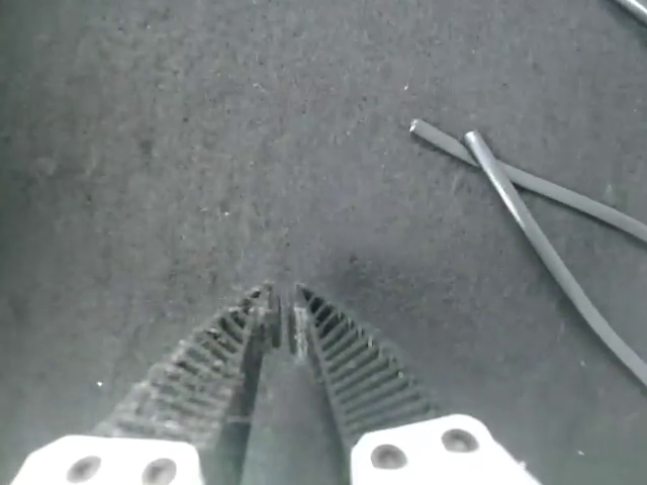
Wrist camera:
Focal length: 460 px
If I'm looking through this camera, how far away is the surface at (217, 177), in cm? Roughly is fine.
15cm

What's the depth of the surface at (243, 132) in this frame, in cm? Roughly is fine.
15cm

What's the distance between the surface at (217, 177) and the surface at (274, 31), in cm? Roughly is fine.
5cm

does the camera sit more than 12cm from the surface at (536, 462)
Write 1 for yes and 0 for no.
1

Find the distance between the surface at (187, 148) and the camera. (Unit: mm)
151mm

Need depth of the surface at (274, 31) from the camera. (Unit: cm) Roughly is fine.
15cm

